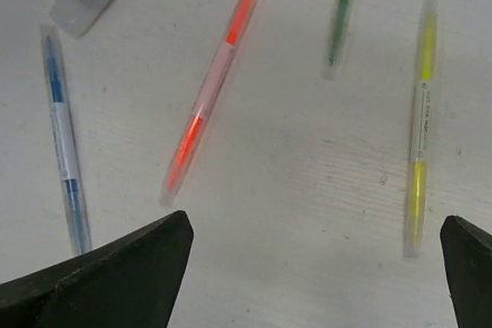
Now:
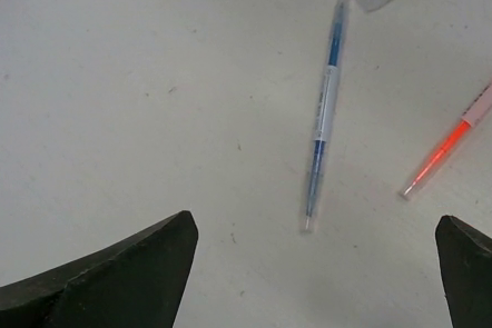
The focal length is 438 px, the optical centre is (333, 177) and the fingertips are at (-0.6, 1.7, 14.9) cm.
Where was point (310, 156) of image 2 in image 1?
[65, 197]
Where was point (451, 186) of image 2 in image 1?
[204, 178]
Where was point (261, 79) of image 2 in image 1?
out of view
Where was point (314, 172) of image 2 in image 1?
[73, 211]
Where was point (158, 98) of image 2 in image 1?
out of view
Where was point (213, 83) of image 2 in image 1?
out of view
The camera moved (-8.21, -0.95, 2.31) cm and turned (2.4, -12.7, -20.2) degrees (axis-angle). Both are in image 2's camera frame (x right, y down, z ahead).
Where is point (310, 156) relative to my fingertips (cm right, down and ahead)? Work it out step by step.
Same point in image 1: (65, 197)
Lens distortion: small
Corrected for the turn = (65, 197) rotated by (-2.4, 12.7, 20.2) degrees = (188, 144)
Shift in x = 188 - 310 = -122 px
Pixels from centre = 188 - 333 = -145 px
Depth = (focal length * move right - pixels from centre * move ahead) / shift = (438 * (-8.21) - (-145) * 2.31) / (-122) = (-3595.98 - (-334.95)) / (-122) = -3261.03 / (-122) = 26.7 cm
Right of the camera = (x - centre x) * depth / focal length = (310 - 333) * 26.7 / 438 = -1.4 cm
Down from the camera = (y - centre y) * depth / focal length = (156 - 177) * 26.7 / 438 = -1.3 cm
From the fingertips = (right, down, depth) - fingertips = (-1.4, -1.3, 26.7) - (-0.6, 1.7, 14.9) = (-0.8, -3.0, 11.8) cm
Would the fingertips close on that exact spot? no
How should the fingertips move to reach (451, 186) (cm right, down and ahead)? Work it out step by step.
Same point in image 1: (204, 178)
Lens distortion: small
Corrected for the turn = (204, 178) rotated by (-2.4, 12.7, 20.2) degrees = (307, 169)
Shift in x = 307 - 451 = -144 px
Pixels from centre = 307 - 333 = -26 px
Depth = (focal length * move right - pixels from centre * move ahead) / shift = (438 * (-8.21) - (-26) * 2.31) / (-144) = (-3595.98 - (-60.06)) / (-144) = -3535.92 / (-144) = 24.6 cm
Right of the camera = (x - centre x) * depth / focal length = (451 - 333) * 24.6 / 438 = 6.6 cm
Down from the camera = (y - centre y) * depth / focal length = (186 - 177) * 24.6 / 438 = 0.5 cm
From the fingertips = (right, down, depth) - fingertips = (6.6, 0.5, 24.6) - (-0.6, 1.7, 14.9) = (7.2, -1.2, 9.7) cm
Would the fingertips close on that exact spot? no
